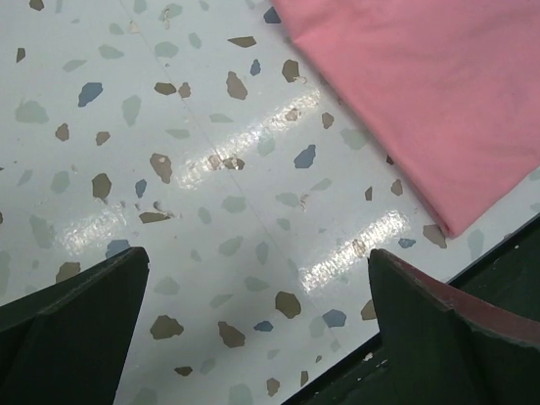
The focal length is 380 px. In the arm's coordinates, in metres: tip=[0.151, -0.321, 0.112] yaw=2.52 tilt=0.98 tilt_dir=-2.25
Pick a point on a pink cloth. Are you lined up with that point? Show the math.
Pink cloth: pixel (455, 56)
Spot straight below the gripper: (249, 254)
Gap right in the image ≈ 0.139 m
Gap up in the image ≈ 0.137 m
Image right, in the arm's axes = (cos(yaw), sin(yaw)) = (cos(2.52), sin(2.52)) = (-0.813, 0.582)
Image up, in the arm's axes = (-sin(yaw), cos(yaw)) = (-0.582, -0.813)
Move = gap right · image right + gap up · image up = 0.139 · (-0.813, 0.582) + 0.137 · (-0.582, -0.813) = (-0.193, -0.030) m
Target = tip + move = (0.151, -0.321) + (-0.193, -0.030) = (-0.042, -0.351) m
Distance to move = √((-0.193)² + (-0.030)²) = 0.195 m
Lined up (within 0.02 m)? 0.195 ≥ 0.02, so no
